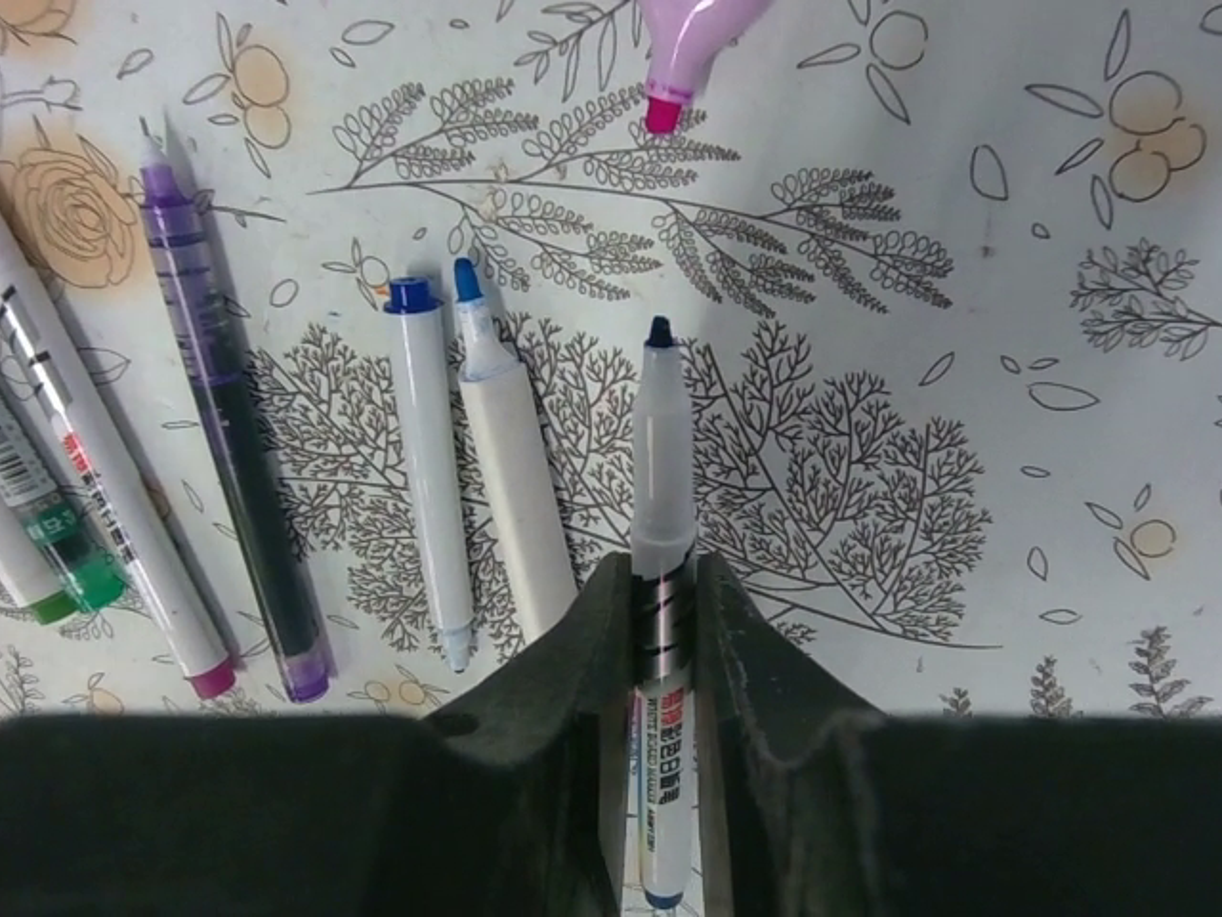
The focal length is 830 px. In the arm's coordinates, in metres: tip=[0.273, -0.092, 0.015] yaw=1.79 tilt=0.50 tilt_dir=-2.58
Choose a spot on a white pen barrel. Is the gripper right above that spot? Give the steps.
White pen barrel: pixel (501, 405)
Going straight down, the gripper lands at: (677, 534)
Error right in the image ≈ -0.030 m
Error up in the image ≈ 0.027 m
Image right, in the arm's axes = (cos(yaw), sin(yaw)) = (cos(1.79), sin(1.79)) = (-0.217, 0.976)
Image up, in the arm's axes = (-sin(yaw), cos(yaw)) = (-0.976, -0.217)
Move = error right · image right + error up · image up = -0.030 · (-0.217, 0.976) + 0.027 · (-0.976, -0.217) = (-0.020, -0.035) m
Target = tip + move = (0.273, -0.092) + (-0.020, -0.035) = (0.253, -0.127) m
Distance to move = √((-0.020)² + (-0.035)²) = 0.040 m
Lined up (within 0.02 m)? 0.040 ≥ 0.02, so no
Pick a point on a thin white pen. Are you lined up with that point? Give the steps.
Thin white pen: pixel (4, 277)
Going straight down, the gripper lands at: (677, 534)
Error right in the image ≈ -0.130 m
Error up in the image ≈ 0.047 m
Image right, in the arm's axes = (cos(yaw), sin(yaw)) = (cos(1.79), sin(1.79)) = (-0.217, 0.976)
Image up, in the arm's axes = (-sin(yaw), cos(yaw)) = (-0.976, -0.217)
Move = error right · image right + error up · image up = -0.130 · (-0.217, 0.976) + 0.047 · (-0.976, -0.217) = (-0.018, -0.137) m
Target = tip + move = (0.273, -0.092) + (-0.018, -0.137) = (0.255, -0.229) m
Distance to move = √((-0.018)² + (-0.137)²) = 0.138 m
Lined up (within 0.02 m)? 0.138 ≥ 0.02, so no
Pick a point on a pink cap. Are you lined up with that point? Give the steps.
Pink cap: pixel (212, 682)
Going straight down, the gripper lands at: (677, 534)
Error right in the image ≈ -0.107 m
Error up in the image ≈ -0.045 m
Image right, in the arm's axes = (cos(yaw), sin(yaw)) = (cos(1.79), sin(1.79)) = (-0.217, 0.976)
Image up, in the arm's axes = (-sin(yaw), cos(yaw)) = (-0.976, -0.217)
Move = error right · image right + error up · image up = -0.107 · (-0.217, 0.976) + (-0.045) · (-0.976, -0.217) = (0.067, -0.095) m
Target = tip + move = (0.273, -0.092) + (0.067, -0.095) = (0.340, -0.187) m
Distance to move = √(0.067² + (-0.095)²) = 0.116 m
Lined up (within 0.02 m)? 0.116 ≥ 0.02, so no
